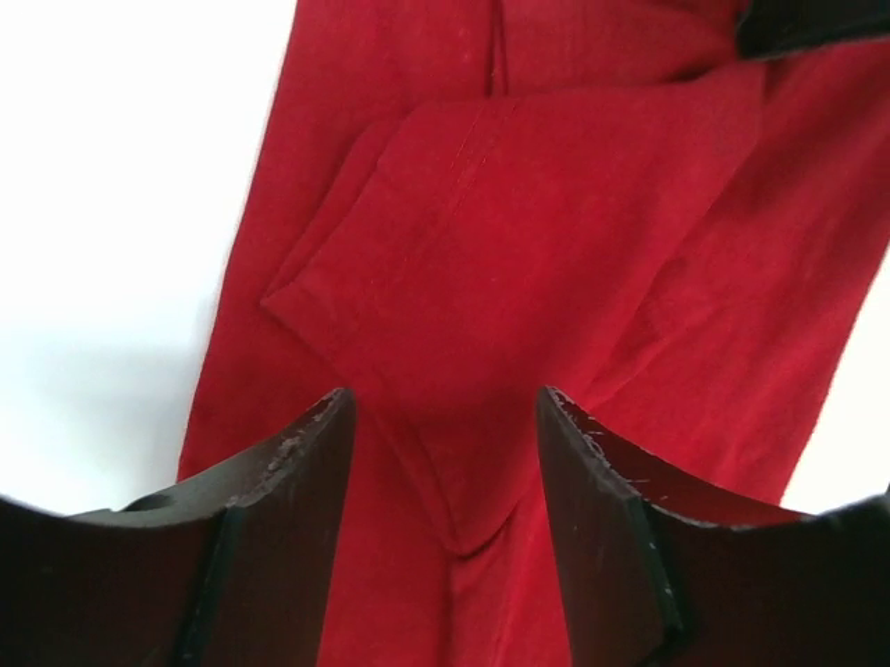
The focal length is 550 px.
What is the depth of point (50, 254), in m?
0.167
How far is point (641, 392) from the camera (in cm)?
19.4
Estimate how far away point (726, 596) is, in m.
0.054
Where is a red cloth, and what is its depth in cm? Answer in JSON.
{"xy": [515, 195], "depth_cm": 16.8}
